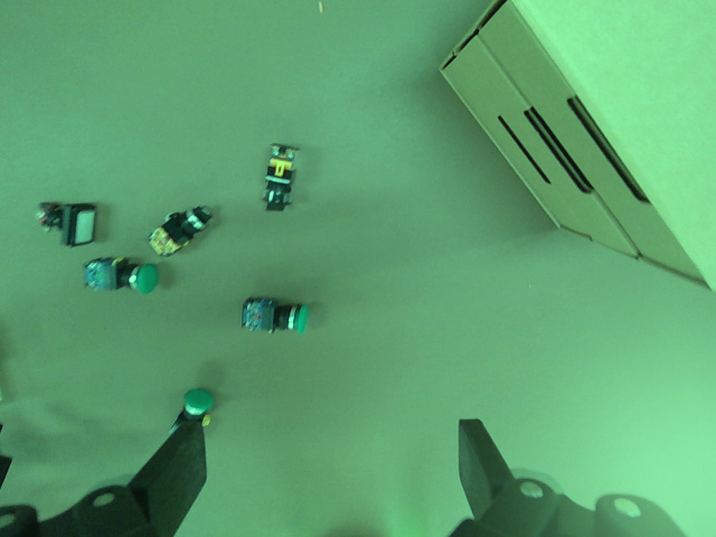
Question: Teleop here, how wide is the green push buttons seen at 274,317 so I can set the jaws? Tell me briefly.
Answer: 40 millimetres wide.

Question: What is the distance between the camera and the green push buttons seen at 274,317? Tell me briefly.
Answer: That's 549 millimetres.

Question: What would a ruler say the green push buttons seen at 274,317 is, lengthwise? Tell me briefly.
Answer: Approximately 82 millimetres.

